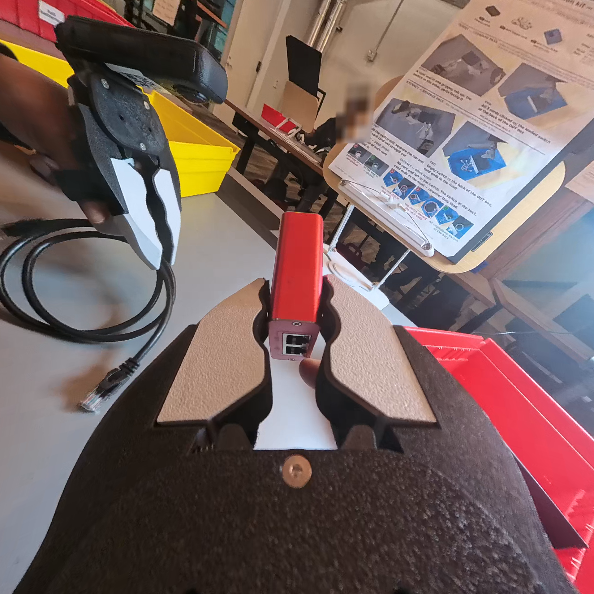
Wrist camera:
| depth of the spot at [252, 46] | 436.9 cm |
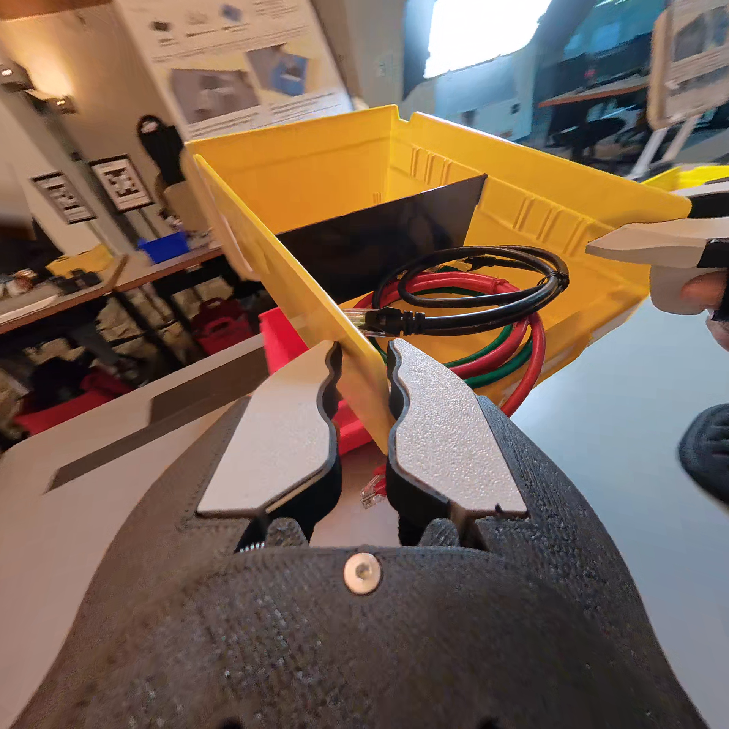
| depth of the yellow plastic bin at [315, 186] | 31.6 cm |
